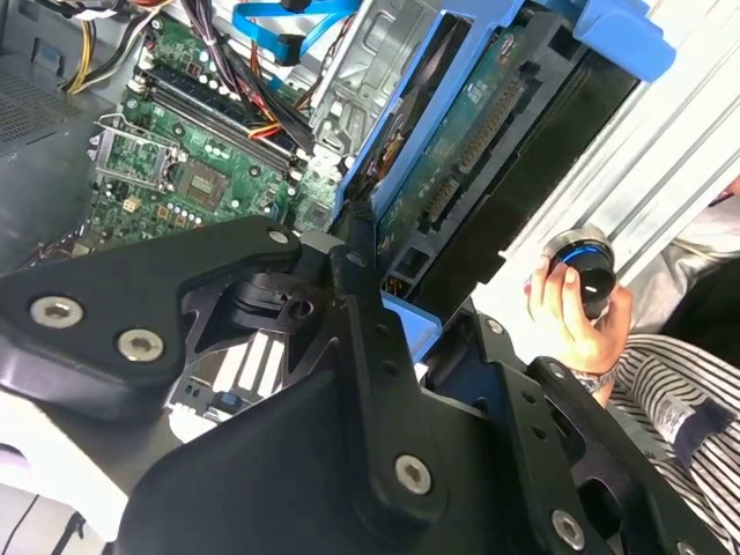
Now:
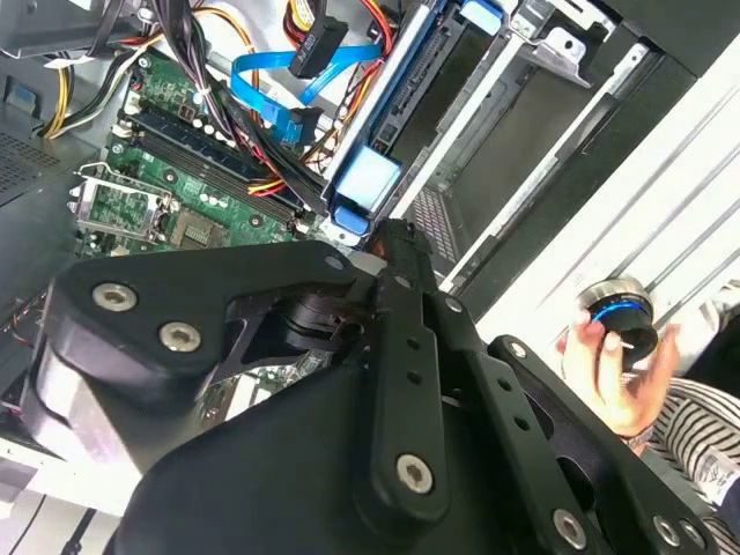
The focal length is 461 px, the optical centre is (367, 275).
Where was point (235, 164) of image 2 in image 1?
[236, 116]
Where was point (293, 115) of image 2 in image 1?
[281, 37]
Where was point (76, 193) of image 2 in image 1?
[96, 142]
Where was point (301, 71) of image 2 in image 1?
[288, 5]
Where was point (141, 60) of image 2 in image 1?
[154, 22]
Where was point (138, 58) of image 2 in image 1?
[151, 20]
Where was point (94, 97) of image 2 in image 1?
[112, 56]
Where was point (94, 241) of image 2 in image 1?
[109, 189]
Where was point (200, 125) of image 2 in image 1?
[206, 81]
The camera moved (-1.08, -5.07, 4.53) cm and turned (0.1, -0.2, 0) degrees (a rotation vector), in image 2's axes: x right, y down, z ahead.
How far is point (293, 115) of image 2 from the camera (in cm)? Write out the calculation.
In image 1: (281, 37)
Lens distortion: small
With the camera's turn undone = (281, 37) rotated by (-0.1, 0.2, 0) degrees = (283, 38)
Disparity in y = 38 − 115 = -77 px
Pixels from centre = 38 − 275 = -237 px
Depth = (focal length × move down − pixels from centre × move ahead) ÷ disparity = (461 × (-5.07) − (-237) × 4.53) ÷ (-77) = (-2337.27 − (-1073.61)) ÷ (-77) = -1263.66 ÷ (-77) = 16.4 cm
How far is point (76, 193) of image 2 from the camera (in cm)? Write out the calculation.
In image 1: (96, 142)
Lens distortion: small
With the camera's turn undone = (96, 142) rotated by (-0.1, 0.2, 0) degrees = (98, 143)
Disparity in y = 143 − 193 = -50 px
Pixels from centre = 143 − 275 = -132 px
Depth = (focal length × move down − pixels from centre × move ahead) ÷ disparity = (461 × (-5.07) − (-132) × 4.53) ÷ (-50) = (-2337.27 − (-597.96)) ÷ (-50) = -1739.31 ÷ (-50) = 34.8 cm
